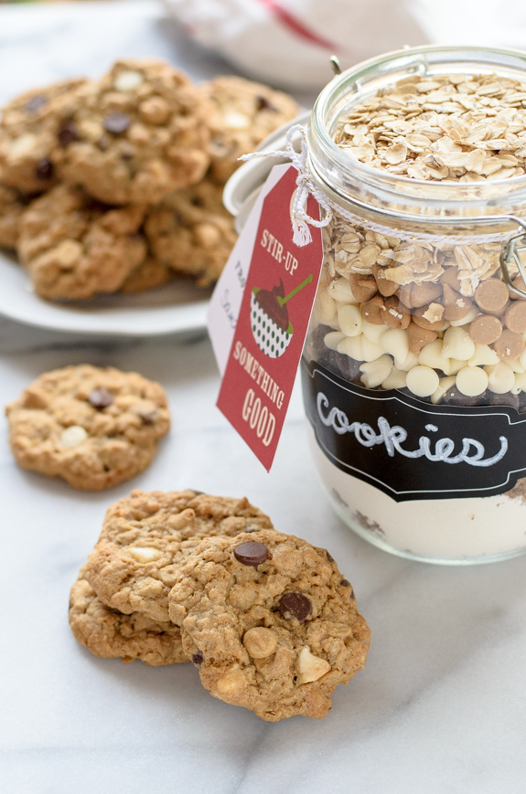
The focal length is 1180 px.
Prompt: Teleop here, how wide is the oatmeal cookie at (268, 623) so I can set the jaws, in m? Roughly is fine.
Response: 0.06 m.

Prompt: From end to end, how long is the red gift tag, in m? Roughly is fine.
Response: 0.09 m.

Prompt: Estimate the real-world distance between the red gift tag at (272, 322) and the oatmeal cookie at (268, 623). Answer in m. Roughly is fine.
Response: 0.09 m.

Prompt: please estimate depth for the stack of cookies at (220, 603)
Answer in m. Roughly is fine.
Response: 0.35 m.

